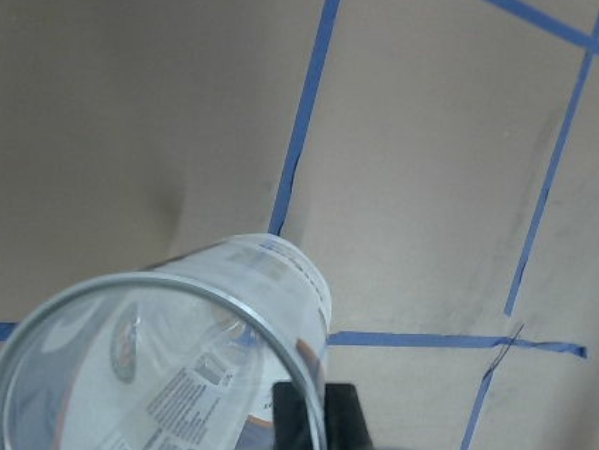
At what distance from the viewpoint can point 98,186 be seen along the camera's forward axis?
0.322 m

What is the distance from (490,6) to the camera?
0.442 meters

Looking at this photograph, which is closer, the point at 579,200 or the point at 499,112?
the point at 499,112

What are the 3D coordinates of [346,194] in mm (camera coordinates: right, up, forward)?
(29, 19, 413)

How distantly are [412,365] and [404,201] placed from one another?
0.130m

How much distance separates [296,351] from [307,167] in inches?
9.77

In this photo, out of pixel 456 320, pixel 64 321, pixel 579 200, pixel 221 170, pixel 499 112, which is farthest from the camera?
pixel 579 200

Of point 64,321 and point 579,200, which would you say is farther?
point 579,200

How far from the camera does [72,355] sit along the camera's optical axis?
19.5 cm

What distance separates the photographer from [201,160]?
0.351 metres

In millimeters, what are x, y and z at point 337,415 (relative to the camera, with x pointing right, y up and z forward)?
(8, -39, 135)

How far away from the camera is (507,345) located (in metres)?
0.553

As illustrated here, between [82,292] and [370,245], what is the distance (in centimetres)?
29.0

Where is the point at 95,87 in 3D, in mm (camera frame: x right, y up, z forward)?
(-96, 65, 310)

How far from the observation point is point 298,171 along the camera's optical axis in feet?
1.274

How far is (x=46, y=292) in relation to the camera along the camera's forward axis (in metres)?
0.320

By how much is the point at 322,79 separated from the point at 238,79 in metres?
0.054

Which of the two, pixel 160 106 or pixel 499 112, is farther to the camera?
pixel 499 112

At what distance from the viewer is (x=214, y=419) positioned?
213 mm

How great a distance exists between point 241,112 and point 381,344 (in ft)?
0.661

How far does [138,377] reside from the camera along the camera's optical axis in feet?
0.735

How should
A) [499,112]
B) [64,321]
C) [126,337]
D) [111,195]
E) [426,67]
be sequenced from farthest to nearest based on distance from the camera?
[499,112]
[426,67]
[111,195]
[126,337]
[64,321]

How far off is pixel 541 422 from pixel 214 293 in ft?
1.791
